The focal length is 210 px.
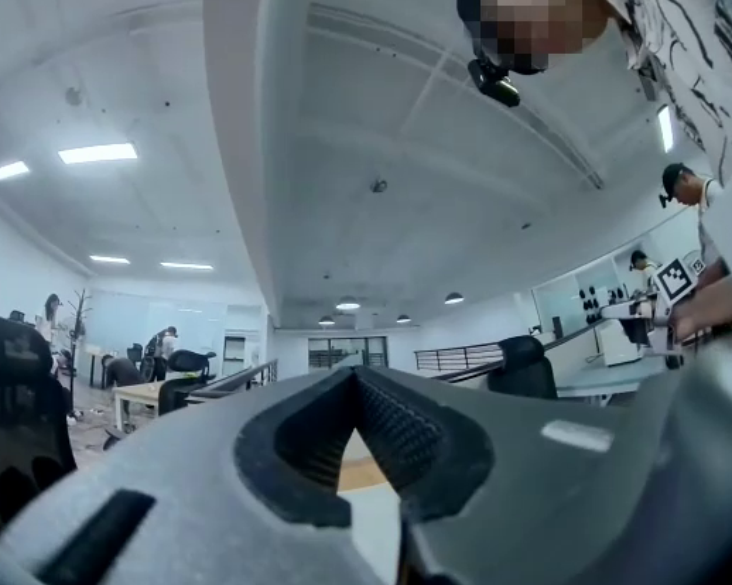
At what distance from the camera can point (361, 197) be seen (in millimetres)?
3265

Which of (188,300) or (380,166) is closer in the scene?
(380,166)

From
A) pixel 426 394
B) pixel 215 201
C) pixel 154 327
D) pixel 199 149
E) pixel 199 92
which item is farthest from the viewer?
pixel 154 327

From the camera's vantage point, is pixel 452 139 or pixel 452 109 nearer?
pixel 452 109

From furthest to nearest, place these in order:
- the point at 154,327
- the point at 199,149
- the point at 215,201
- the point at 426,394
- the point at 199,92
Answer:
the point at 154,327 → the point at 215,201 → the point at 199,149 → the point at 199,92 → the point at 426,394

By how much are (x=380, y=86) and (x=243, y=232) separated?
2.061 meters

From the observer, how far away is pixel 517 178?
2984mm

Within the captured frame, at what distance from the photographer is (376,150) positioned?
2.456 metres

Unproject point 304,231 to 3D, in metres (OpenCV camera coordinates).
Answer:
(-1.193, -1.190, 3.915)

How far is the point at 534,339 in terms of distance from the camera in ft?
3.575

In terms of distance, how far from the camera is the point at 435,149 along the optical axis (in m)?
2.470

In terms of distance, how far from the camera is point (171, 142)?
1.749m

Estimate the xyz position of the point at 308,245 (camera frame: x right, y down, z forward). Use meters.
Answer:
(-1.224, -1.008, 4.378)

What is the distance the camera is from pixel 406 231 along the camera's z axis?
4.300m

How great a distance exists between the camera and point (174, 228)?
3.433m

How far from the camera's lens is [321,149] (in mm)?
2333

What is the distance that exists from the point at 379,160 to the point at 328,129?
2.750ft

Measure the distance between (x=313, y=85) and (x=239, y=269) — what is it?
460.8cm

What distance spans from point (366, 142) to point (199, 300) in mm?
5052

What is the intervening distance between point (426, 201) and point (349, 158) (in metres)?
1.597

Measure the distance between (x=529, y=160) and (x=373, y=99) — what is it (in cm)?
266.9

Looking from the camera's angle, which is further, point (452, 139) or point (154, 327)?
point (154, 327)

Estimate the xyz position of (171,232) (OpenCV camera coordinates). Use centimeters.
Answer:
(-430.9, -122.3, 353.4)
